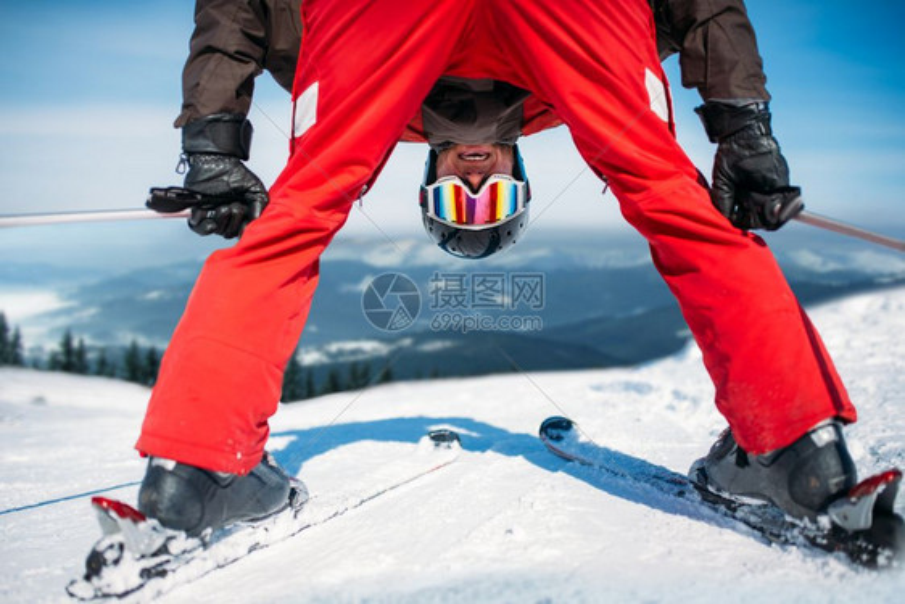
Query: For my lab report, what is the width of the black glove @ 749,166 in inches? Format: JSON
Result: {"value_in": 4.9}
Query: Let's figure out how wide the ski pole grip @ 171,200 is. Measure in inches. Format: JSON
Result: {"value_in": 1.7}
